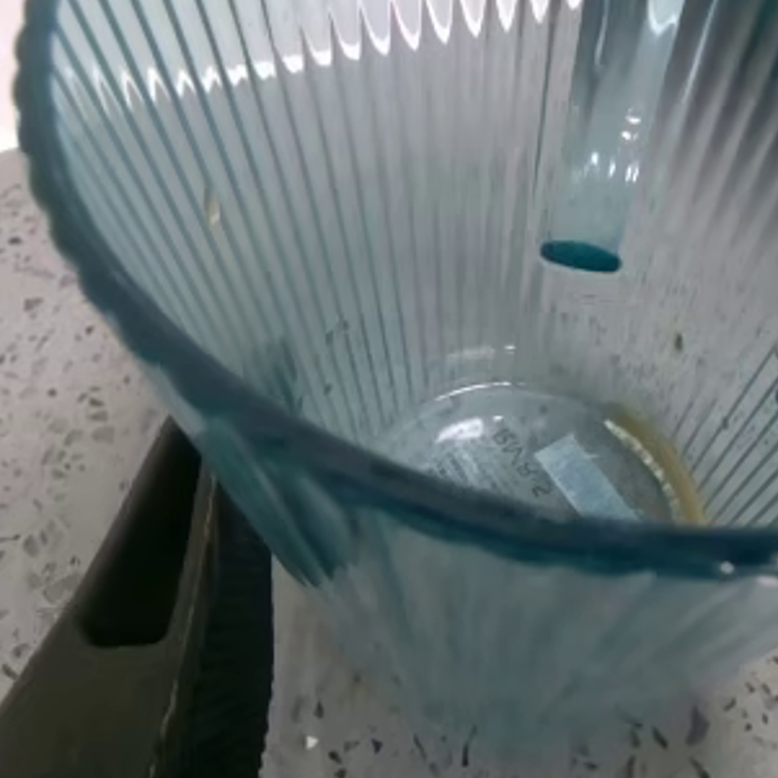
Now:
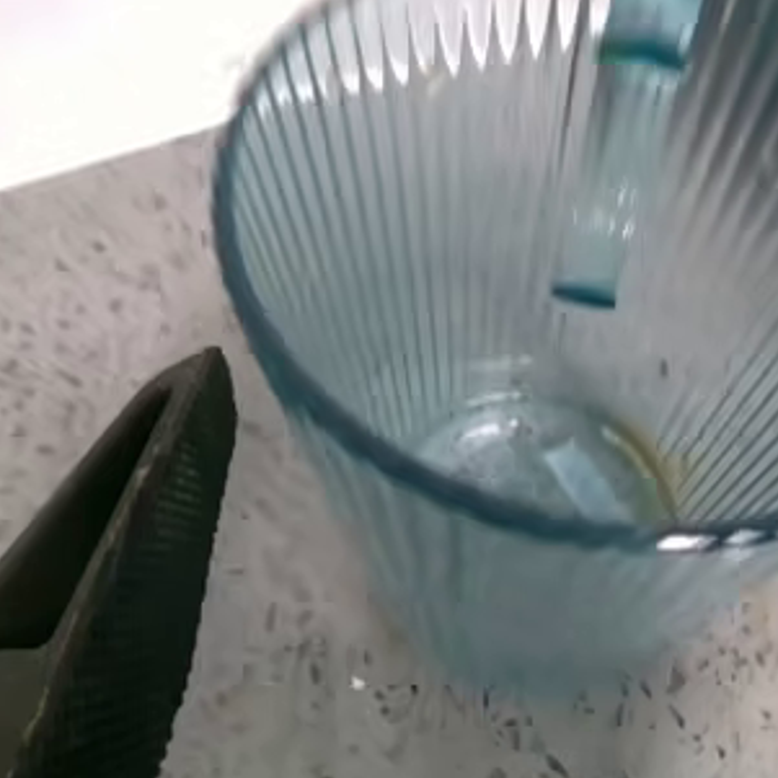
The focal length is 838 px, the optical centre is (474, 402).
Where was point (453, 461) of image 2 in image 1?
[421, 469]
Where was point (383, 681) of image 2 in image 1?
[339, 737]
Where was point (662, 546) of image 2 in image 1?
moved
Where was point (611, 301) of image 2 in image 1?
[613, 264]
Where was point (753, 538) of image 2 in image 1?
moved
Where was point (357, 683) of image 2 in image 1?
[310, 741]
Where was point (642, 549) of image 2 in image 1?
moved
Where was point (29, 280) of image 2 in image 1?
out of view
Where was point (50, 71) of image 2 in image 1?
out of view
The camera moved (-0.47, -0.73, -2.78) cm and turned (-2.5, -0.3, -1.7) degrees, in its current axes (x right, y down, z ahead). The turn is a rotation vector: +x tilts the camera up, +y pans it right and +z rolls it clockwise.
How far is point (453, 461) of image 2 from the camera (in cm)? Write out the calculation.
Match in image 1: (421, 469)
Lens distortion: small
Without the rotation = (421, 469) rotated by (2.5, 0.3, 1.7) degrees = (424, 431)
Disparity in y = 431 - 461 = -30 px
Pixels from centre = 431 - 402 = 29 px
Depth = (focal length * move down - pixels from centre * move ahead) / disparity = (838 * (-0.73) - 29 * (-2.78)) / (-30) = (-611.74 - (-80.62)) / (-30) = -531.12 / (-30) = 17.7 cm
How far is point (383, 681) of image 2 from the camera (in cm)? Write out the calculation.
Match in image 1: (339, 737)
Lens distortion: small
Without the rotation = (339, 737) rotated by (2.5, 0.3, 1.7) degrees = (336, 691)
Disparity in x = 336 - 383 = -47 px
Pixels from centre = 336 - 474 = -138 px
Depth = (focal length * move right - pixels from centre * move ahead) / disparity = (838 * (-0.47) - (-138) * (-2.78)) / (-47) = (-393.86 - 383.64) / (-47) = -777.5 / (-47) = 16.5 cm
